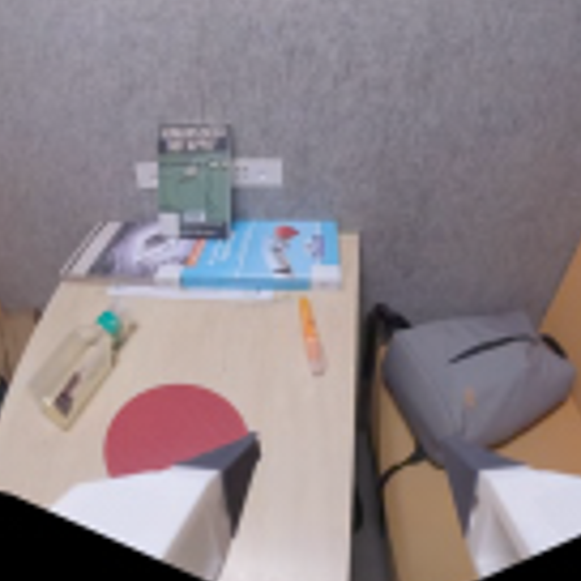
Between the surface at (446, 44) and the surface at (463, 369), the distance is 57.1 centimeters.
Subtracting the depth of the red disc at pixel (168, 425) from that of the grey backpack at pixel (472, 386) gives 16.7 centimeters.
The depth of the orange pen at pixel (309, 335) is 49.5 centimeters.
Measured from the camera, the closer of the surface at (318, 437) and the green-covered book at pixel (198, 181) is the surface at (318, 437).
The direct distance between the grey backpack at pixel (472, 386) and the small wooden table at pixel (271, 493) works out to 40.2 centimeters.
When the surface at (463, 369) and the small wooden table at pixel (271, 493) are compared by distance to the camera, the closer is the small wooden table at pixel (271, 493).
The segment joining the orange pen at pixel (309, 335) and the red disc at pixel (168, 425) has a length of 21.7 centimeters.
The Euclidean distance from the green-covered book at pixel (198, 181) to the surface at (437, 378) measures 54.5 centimeters.
